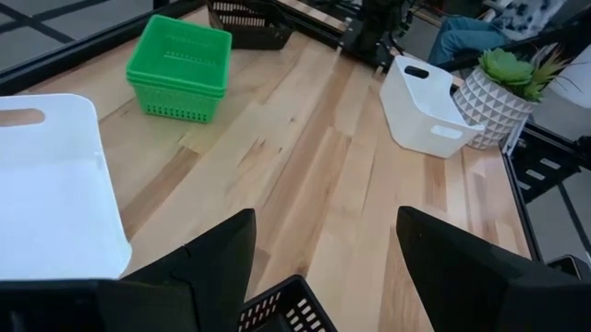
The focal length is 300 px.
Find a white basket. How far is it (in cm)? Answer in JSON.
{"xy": [429, 128], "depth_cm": 49.8}
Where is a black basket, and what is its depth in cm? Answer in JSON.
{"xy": [253, 28], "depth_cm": 56.0}
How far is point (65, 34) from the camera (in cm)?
188.2
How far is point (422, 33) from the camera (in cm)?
236.6
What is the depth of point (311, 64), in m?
0.64
